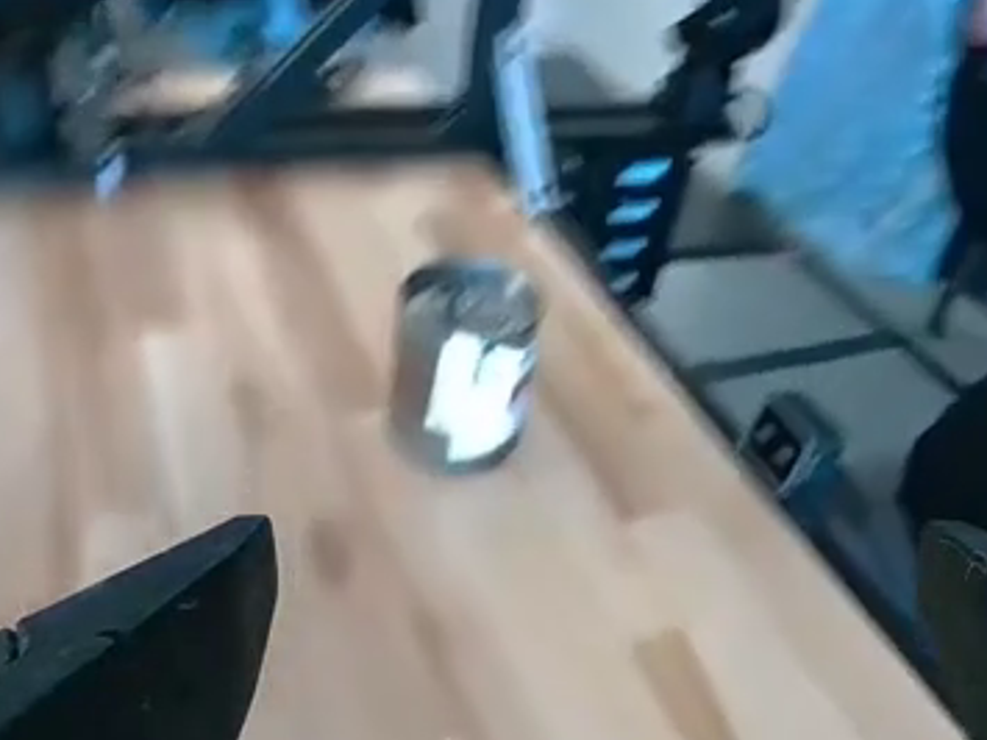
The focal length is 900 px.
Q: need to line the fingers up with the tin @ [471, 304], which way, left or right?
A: left
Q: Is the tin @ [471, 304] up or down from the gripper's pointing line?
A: down
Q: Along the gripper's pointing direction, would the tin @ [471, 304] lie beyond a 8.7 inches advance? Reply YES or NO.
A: YES
